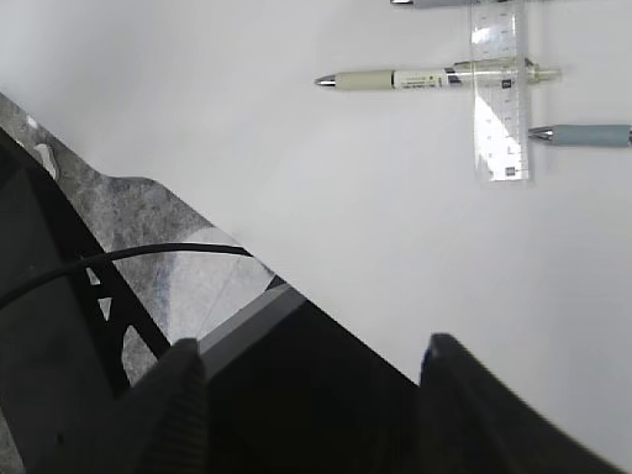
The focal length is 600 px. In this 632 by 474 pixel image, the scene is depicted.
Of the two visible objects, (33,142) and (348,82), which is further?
(33,142)

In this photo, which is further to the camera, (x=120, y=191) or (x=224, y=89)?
(x=120, y=191)

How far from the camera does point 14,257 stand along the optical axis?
1.570 feet

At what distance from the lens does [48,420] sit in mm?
504

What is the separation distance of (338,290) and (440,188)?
0.306ft

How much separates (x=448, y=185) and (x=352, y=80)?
9.2 centimetres

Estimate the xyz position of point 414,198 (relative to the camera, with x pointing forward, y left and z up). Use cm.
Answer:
(37.8, -6.1, 2.4)

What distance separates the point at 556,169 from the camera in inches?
13.60

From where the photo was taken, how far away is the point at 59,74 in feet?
1.670

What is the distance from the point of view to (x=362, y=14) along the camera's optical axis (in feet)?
1.301

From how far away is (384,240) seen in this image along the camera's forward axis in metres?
0.386

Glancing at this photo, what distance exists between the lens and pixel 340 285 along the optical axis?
0.398 meters

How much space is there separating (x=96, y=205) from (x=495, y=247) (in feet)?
4.357

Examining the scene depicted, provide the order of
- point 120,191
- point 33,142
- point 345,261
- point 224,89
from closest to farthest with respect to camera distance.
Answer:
1. point 345,261
2. point 224,89
3. point 120,191
4. point 33,142

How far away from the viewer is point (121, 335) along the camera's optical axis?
1.733 feet

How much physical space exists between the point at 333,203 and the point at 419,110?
0.264 feet

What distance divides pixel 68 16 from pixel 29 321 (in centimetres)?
25.7

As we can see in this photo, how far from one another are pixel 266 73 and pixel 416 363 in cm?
22.2

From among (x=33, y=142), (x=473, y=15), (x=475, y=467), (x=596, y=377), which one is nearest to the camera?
(x=475, y=467)

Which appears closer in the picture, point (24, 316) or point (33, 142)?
point (24, 316)

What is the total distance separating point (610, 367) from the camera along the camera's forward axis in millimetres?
332

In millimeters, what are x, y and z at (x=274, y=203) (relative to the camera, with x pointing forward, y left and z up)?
(419, 29, 24)

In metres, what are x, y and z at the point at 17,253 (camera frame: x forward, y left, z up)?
(0.477, 0.233, -0.013)
